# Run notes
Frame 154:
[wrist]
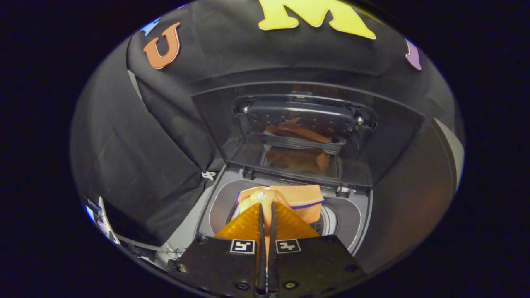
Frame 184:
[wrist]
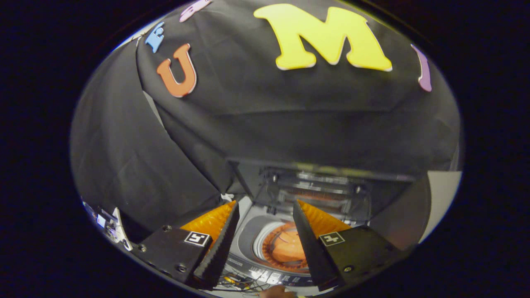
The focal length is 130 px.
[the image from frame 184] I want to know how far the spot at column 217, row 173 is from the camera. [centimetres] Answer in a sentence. The camera is separated from the spot at column 217, row 173 by 105.4 centimeters.
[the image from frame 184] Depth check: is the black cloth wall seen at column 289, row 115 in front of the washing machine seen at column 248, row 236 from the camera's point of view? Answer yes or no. No.
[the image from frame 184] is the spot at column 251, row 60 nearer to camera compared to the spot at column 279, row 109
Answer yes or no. Yes.
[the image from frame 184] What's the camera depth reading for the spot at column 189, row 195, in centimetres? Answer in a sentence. Looking through the camera, the spot at column 189, row 195 is about 92.9 centimeters away.
